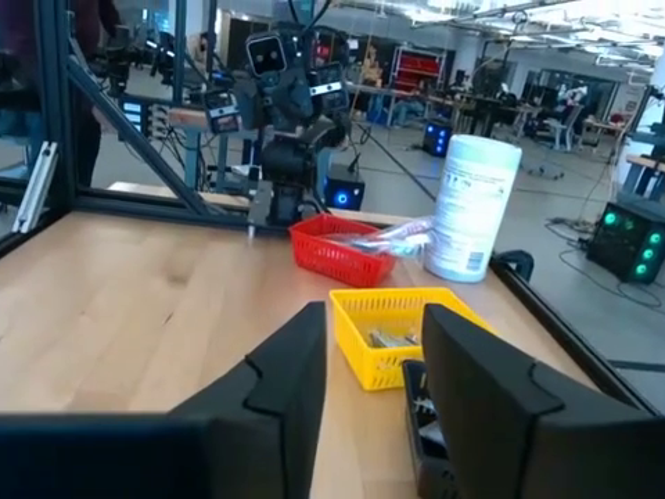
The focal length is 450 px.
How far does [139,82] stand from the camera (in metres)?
2.086

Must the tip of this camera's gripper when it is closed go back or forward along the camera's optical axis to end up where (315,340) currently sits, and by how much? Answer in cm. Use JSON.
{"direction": "back", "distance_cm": 2.5}

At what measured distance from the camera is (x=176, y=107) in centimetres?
189.4

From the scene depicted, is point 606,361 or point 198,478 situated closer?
point 198,478

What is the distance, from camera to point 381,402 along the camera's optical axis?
1.392ft

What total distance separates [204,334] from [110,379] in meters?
0.105

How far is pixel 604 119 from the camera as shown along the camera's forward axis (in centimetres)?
486.4

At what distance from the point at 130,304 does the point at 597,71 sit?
5.584 m

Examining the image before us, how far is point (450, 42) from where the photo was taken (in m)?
4.573

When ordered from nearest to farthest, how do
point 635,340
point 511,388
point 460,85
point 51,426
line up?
point 51,426 < point 511,388 < point 635,340 < point 460,85

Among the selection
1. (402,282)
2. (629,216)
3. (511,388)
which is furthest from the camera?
(629,216)

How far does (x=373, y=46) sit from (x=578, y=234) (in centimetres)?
269.8

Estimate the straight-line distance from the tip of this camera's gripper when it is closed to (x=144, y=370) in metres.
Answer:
0.368

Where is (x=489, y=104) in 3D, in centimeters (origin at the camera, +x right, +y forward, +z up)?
(165.6, 468.6, 152.4)

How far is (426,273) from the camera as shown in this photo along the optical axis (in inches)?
28.69

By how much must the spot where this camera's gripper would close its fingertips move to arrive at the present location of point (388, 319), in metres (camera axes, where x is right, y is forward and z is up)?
(0.054, 0.412, -0.063)

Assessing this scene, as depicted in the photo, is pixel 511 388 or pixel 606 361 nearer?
pixel 511 388

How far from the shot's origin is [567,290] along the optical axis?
9.816 feet

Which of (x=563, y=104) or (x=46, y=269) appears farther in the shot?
(x=563, y=104)

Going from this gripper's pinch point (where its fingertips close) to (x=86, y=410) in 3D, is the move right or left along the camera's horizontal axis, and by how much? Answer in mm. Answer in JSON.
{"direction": "left", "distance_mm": 209}

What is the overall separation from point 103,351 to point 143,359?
0.131 ft

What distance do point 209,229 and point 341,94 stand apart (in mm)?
325

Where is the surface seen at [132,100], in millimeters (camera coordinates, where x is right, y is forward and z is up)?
(-824, 1846, 613)

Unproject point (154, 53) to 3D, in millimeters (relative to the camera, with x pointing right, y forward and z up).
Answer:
(-820, 2062, 903)

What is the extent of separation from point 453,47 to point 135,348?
490.5 cm

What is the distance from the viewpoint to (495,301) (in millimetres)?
669

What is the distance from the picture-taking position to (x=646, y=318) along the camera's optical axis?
109.68 inches
